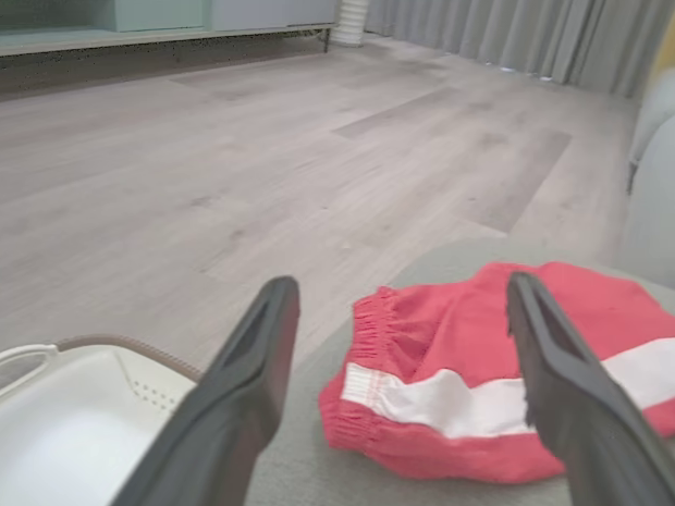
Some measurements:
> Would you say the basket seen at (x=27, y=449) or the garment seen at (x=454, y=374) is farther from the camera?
The basket
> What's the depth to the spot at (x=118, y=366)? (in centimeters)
62.7 centimeters
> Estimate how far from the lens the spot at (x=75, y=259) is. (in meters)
1.045 meters
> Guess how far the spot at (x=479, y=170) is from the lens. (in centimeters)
171.8 centimeters
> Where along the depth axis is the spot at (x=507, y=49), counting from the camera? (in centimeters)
356.5 centimeters
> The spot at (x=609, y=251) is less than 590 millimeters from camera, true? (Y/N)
N
